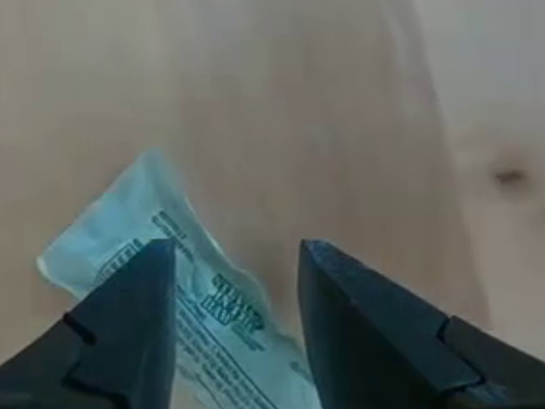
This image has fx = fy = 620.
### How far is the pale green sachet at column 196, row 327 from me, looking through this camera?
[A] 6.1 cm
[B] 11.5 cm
[B] 11.5 cm

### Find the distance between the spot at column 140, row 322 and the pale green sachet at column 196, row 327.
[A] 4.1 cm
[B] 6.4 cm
[A] 4.1 cm

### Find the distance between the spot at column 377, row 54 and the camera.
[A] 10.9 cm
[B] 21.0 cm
[A] 10.9 cm

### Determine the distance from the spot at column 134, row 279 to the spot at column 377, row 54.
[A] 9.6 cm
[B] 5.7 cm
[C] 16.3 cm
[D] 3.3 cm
[B] 5.7 cm

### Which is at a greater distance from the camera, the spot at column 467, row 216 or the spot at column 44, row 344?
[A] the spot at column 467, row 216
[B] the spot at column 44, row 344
[A] the spot at column 467, row 216

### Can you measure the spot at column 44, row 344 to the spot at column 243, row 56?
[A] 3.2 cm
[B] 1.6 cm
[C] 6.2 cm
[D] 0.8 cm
[C] 6.2 cm

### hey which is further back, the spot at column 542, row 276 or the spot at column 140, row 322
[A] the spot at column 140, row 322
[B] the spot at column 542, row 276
[B] the spot at column 542, row 276

